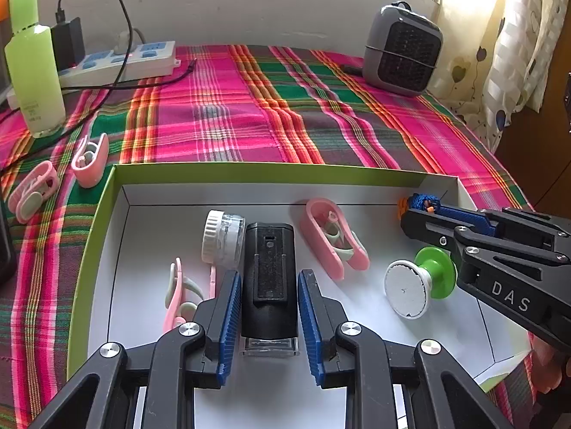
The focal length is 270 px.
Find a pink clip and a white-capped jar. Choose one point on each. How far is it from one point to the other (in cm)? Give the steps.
Pink clip: pixel (333, 241), depth: about 14.5 cm
White-capped jar: pixel (221, 239), depth: about 12.3 cm
Offset across the image: about 5.9 cm
Depth offset = 14.5 - 12.3 = 2.2 cm
Total distance = sqrt(offset across the image^2 + depth offset^2) = sqrt(5.9^2 + 2.2^2) = 6.3 cm
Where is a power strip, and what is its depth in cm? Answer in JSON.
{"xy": [148, 66], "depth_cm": 25.9}
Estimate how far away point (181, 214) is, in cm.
15.5
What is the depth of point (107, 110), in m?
0.218
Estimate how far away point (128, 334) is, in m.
0.107
